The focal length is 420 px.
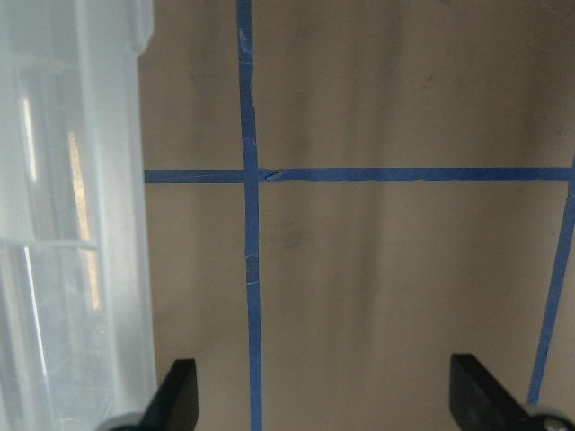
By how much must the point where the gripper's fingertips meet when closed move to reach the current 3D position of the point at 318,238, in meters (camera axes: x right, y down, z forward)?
(0.010, -0.040, 0.154)

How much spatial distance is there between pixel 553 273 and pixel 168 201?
0.985 ft

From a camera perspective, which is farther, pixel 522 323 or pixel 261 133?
pixel 522 323

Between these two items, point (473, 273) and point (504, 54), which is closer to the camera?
point (504, 54)

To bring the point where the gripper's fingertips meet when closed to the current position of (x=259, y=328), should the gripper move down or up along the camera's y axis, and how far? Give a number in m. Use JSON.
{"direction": "down", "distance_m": 0.032}

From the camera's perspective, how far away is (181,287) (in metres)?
0.322

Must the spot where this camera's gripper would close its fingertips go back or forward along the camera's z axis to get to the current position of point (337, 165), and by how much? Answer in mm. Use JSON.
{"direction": "forward", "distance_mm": 138}

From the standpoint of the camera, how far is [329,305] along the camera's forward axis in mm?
330

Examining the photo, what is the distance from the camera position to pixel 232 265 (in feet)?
1.044

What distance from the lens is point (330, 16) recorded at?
27.1 centimetres

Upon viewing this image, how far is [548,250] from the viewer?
320 mm

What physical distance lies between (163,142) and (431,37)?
0.636 ft

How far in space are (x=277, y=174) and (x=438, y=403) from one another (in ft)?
0.794

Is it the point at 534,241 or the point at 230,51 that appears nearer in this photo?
the point at 230,51

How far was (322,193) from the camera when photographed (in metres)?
0.304

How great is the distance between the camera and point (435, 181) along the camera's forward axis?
30.3 cm

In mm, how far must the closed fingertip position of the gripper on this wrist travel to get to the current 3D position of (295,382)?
206

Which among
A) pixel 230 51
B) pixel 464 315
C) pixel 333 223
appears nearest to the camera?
pixel 230 51

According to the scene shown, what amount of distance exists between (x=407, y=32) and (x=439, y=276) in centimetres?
17.9

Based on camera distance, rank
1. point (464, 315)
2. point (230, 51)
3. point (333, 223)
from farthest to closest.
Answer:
point (464, 315)
point (333, 223)
point (230, 51)

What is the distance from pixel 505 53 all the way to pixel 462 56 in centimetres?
2.9

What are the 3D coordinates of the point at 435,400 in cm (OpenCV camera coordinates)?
(12.5, 15.9, 35.7)

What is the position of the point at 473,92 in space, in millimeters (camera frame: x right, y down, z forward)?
(126, -84, 286)

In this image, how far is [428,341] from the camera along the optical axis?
0.340m

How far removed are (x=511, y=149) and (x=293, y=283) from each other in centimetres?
18.6

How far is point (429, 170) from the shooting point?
301 millimetres

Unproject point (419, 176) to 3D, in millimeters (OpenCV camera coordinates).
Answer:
(94, -28, 302)
